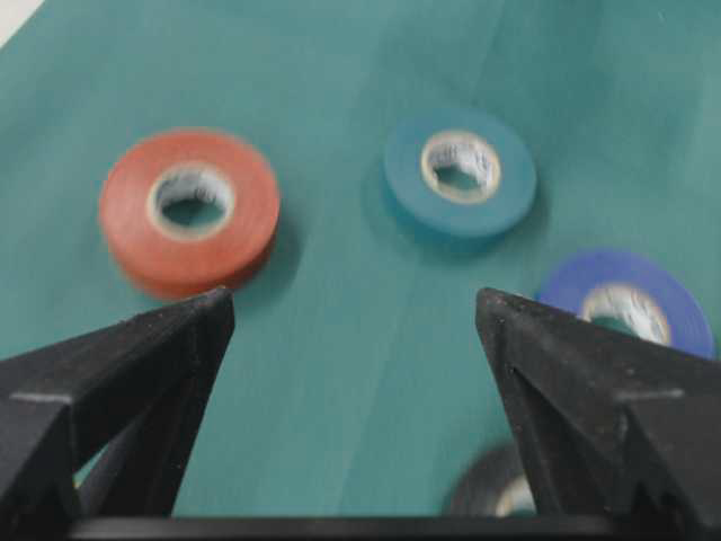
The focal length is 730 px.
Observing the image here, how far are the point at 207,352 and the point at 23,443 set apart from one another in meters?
0.071

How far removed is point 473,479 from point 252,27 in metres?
0.265

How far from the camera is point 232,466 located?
27.6cm

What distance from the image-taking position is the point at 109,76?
1.197 ft

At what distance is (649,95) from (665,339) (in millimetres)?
167

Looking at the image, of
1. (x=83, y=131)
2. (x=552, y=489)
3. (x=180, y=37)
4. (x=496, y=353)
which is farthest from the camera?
(x=180, y=37)

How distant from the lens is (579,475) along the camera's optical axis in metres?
0.123

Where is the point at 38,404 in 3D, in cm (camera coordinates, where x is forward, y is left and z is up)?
(8.3, 3.6, -1.4)

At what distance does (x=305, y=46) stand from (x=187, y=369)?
0.973ft

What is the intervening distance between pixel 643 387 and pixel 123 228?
251mm

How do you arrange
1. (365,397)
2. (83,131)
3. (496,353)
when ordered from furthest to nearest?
(83,131), (365,397), (496,353)

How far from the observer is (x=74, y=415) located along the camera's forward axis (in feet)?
0.278

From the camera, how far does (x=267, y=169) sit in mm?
325

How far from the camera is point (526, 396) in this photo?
0.444 ft

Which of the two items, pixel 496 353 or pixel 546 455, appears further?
pixel 496 353

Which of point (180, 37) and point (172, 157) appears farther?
point (180, 37)

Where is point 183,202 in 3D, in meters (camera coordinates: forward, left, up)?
(0.332, 0.078, 0.036)

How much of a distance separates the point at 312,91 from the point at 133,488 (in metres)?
0.289

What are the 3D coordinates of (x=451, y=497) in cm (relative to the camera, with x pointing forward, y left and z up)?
(26.3, -3.4, -7.8)

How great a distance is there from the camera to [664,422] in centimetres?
8.1

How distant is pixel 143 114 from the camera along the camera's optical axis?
14.01 inches

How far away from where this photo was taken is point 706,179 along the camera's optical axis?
38.3cm

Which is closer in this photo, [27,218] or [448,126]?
[27,218]
